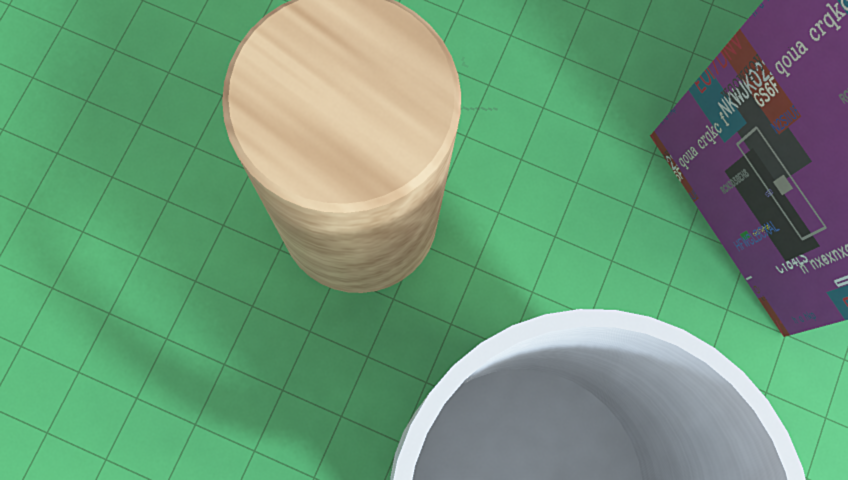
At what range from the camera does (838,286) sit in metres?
0.21

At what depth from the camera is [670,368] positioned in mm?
167

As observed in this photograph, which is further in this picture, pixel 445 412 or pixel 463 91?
pixel 463 91

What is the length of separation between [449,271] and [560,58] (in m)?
0.07

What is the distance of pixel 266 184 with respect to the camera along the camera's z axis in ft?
0.52

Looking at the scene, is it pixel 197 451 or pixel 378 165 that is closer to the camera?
pixel 378 165

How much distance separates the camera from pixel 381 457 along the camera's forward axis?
236 millimetres

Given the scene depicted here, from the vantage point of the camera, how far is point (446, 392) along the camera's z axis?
148 millimetres

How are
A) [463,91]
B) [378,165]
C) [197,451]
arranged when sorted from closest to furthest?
[378,165], [197,451], [463,91]

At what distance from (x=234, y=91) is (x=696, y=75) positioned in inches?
6.12

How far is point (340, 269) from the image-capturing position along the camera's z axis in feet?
0.70

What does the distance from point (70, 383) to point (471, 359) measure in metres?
0.14

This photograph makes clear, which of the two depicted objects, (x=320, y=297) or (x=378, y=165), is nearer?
(x=378, y=165)

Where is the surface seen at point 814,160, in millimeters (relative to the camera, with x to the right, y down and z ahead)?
(84, -17, 191)

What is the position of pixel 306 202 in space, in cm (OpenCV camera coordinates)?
(-2.1, -0.7, 15.9)

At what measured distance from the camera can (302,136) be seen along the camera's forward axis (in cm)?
16.1

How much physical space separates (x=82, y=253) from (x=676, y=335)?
167 mm

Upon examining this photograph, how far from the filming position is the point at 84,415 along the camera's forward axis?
23.6 cm

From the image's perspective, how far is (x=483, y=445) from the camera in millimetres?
234

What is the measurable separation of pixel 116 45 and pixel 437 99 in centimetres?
13.7

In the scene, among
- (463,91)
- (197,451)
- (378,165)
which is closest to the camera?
(378,165)

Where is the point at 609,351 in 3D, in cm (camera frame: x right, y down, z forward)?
(3.7, 2.2, 17.9)

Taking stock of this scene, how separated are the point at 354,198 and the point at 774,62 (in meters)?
0.10
